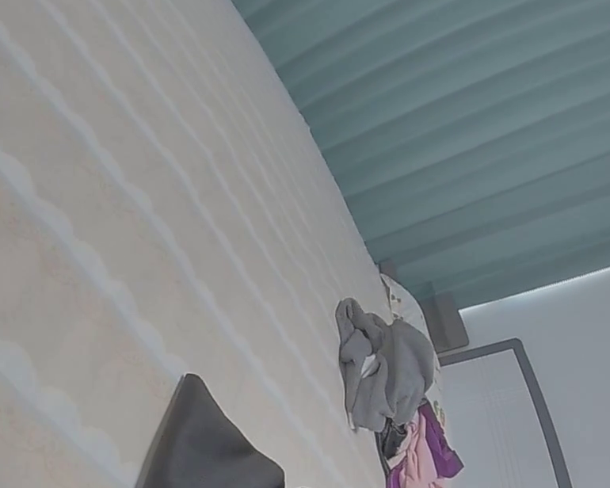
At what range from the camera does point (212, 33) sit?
2.266 feet

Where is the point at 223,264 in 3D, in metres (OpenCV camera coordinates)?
(-0.065, 0.016, 0.341)

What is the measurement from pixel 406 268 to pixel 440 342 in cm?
35.3

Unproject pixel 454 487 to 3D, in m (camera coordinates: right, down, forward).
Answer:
(0.539, 0.732, 1.234)

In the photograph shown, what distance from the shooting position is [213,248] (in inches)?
13.12

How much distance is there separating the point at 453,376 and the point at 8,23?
1734 mm

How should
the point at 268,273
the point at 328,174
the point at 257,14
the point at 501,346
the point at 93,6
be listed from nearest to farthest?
the point at 93,6
the point at 268,273
the point at 328,174
the point at 257,14
the point at 501,346

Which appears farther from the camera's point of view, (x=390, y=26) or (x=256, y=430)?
(x=390, y=26)

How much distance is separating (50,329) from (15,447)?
0.183 ft

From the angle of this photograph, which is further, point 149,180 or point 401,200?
point 401,200

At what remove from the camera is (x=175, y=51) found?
460 mm

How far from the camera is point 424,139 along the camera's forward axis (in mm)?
1668

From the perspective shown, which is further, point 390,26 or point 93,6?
point 390,26

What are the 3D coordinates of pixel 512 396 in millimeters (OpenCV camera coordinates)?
(787, 493, 1467)

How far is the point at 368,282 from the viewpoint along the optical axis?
3.958 ft

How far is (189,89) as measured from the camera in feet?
1.452

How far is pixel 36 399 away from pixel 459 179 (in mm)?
1787

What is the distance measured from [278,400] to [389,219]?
1.547 m

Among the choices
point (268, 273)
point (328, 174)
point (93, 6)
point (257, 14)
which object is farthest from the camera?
point (257, 14)

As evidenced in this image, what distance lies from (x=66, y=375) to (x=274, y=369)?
233 mm

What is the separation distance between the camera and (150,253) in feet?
0.809

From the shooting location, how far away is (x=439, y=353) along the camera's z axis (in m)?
1.771

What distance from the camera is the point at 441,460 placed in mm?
725
